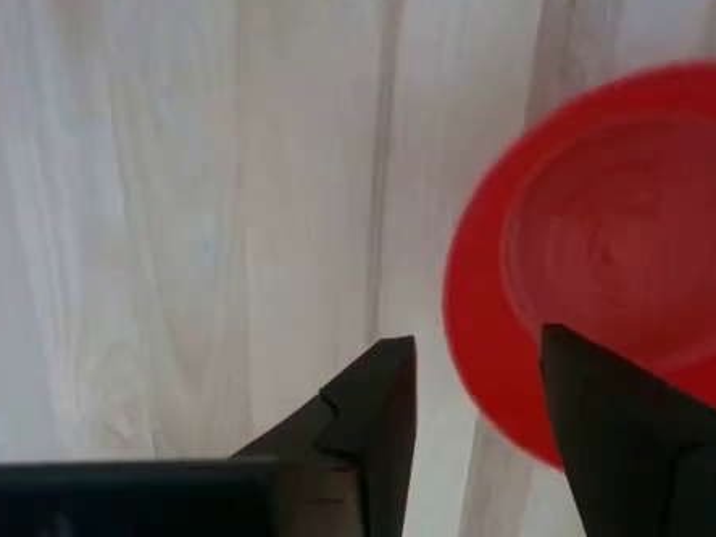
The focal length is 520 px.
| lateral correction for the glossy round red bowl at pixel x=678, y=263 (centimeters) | right: 6.9 |
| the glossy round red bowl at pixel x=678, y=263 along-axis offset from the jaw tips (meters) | 0.056 |
